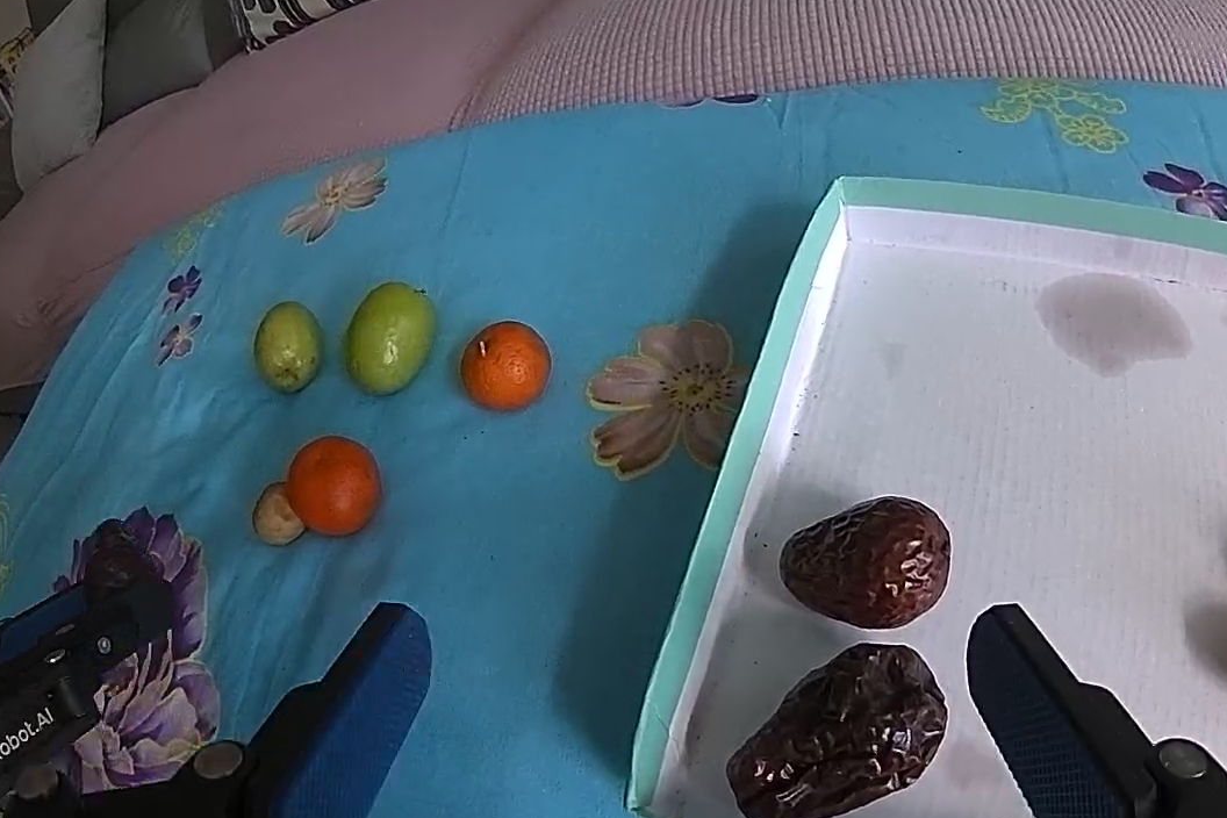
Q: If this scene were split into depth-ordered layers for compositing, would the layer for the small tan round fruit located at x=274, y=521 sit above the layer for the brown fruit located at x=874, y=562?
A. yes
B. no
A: B
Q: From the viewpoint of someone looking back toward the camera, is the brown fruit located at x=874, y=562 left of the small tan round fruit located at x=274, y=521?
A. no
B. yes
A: B
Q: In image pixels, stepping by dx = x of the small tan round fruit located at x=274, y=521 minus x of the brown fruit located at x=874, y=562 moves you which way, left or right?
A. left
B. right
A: A
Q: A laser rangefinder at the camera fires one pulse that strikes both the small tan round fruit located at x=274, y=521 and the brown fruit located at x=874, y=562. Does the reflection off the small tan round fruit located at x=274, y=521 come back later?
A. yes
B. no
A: A
